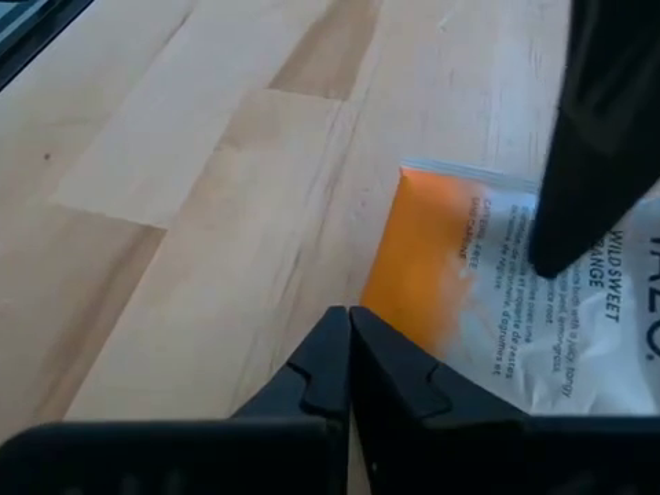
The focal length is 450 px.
Prompt: How far does the camera sit from the surface at (373, 365)? Don't use digits.
Response: eight centimetres

Prompt: Estimate the extra distance from the camera to the surface at (600, 223) compared with the surface at (602, 65). Don't use digits.
Response: two centimetres

Prompt: Measure the surface at (596, 52) to the surface at (348, 345), straight line. Don't use digits.
Response: seven centimetres

Prompt: How far is the surface at (611, 194) from me, looking through this camera? Don't use digits.
Response: ten centimetres

Prompt: What distance separates the surface at (373, 365) from the surface at (611, 194)? Don't use digits.
Response: seven centimetres

Prompt: In this picture, how far from the camera is the surface at (348, 345)? Don't use digits.
Response: eight centimetres

